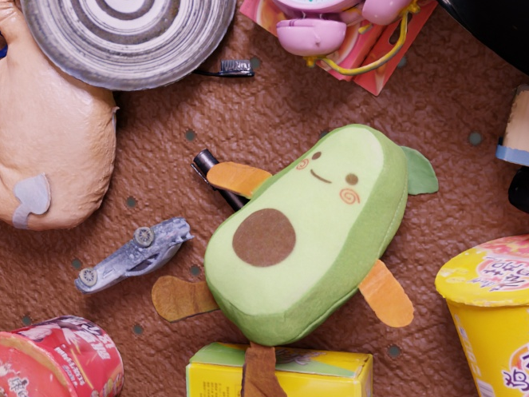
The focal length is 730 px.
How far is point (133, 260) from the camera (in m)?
0.650
